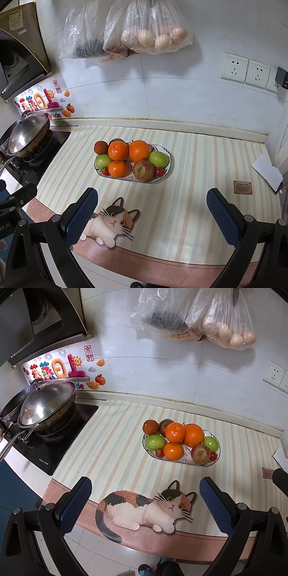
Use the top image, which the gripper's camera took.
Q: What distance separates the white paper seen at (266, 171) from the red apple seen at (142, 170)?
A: Estimated: 45.6 centimeters.
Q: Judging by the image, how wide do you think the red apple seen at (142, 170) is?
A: Just about 6.5 centimeters.
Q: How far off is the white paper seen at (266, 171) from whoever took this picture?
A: 37.3 centimeters.
